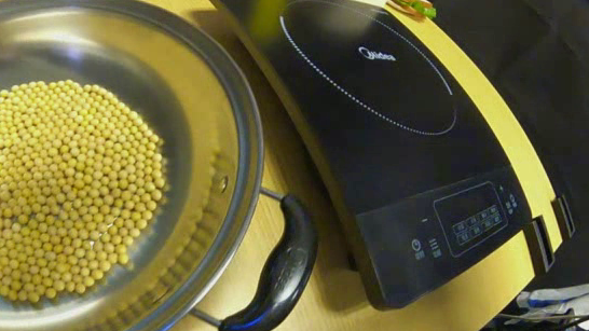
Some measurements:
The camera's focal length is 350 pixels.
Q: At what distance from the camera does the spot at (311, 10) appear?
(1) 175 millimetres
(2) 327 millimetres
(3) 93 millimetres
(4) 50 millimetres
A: 2
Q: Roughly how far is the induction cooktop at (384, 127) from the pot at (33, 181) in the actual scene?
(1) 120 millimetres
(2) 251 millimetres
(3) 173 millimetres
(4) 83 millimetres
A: 2
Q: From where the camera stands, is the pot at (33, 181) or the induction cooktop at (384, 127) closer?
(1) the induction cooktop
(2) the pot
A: 2
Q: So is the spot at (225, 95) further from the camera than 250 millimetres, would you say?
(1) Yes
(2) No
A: 2
